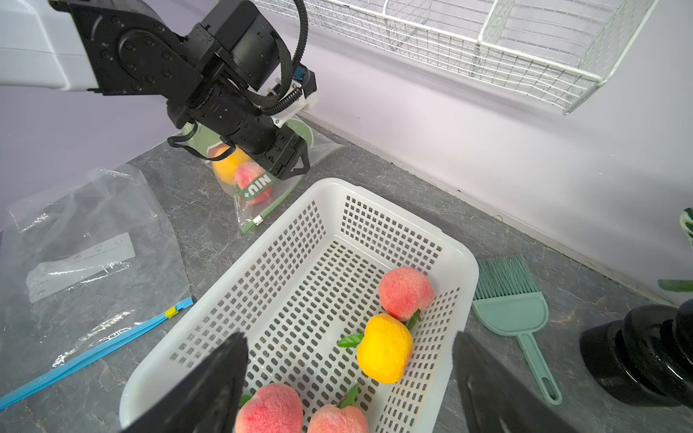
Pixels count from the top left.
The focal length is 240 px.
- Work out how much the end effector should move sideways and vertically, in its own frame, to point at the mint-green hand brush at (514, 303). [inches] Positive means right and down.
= +10.4, +8.3
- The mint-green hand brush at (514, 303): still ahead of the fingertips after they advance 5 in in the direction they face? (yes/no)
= Yes.
